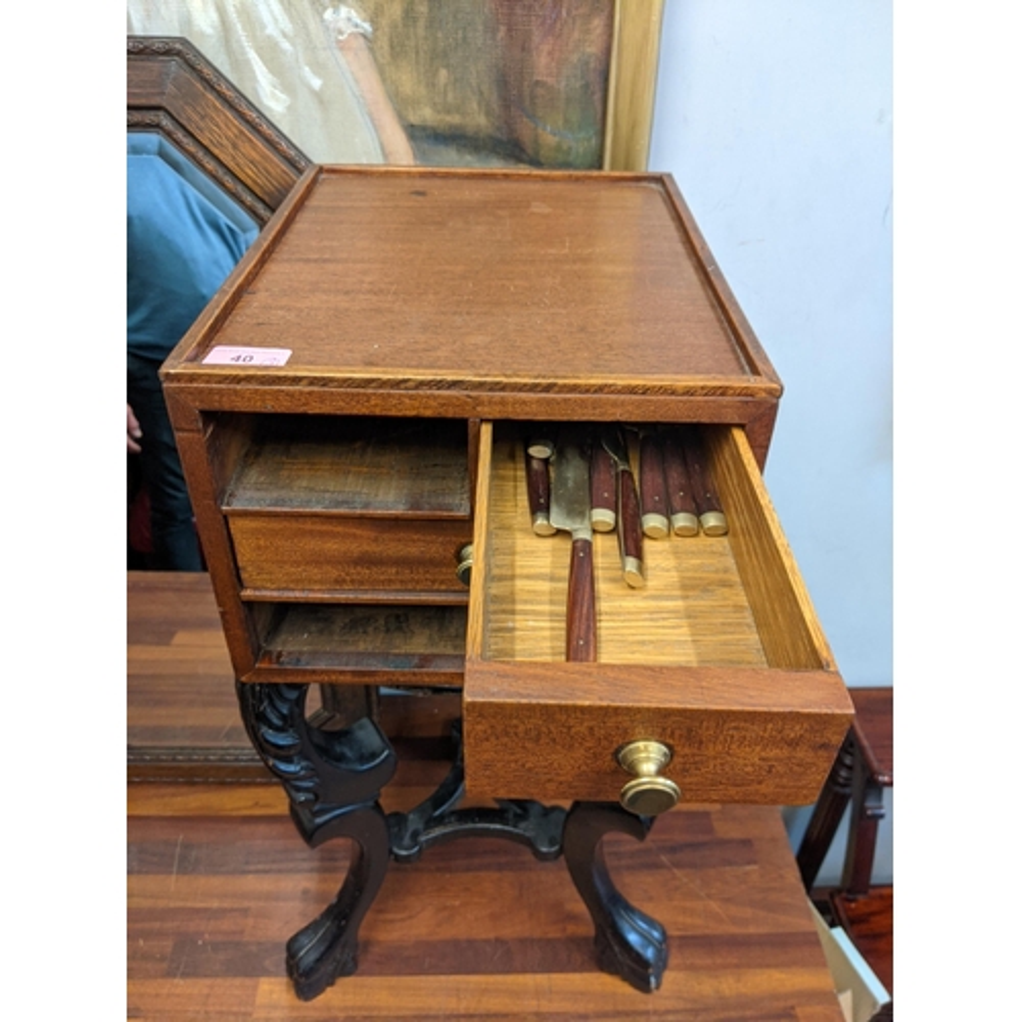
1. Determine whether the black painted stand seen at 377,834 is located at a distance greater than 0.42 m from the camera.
Yep.
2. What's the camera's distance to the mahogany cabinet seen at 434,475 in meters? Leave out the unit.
0.753
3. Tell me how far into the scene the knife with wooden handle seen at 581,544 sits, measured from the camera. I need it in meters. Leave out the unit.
0.679
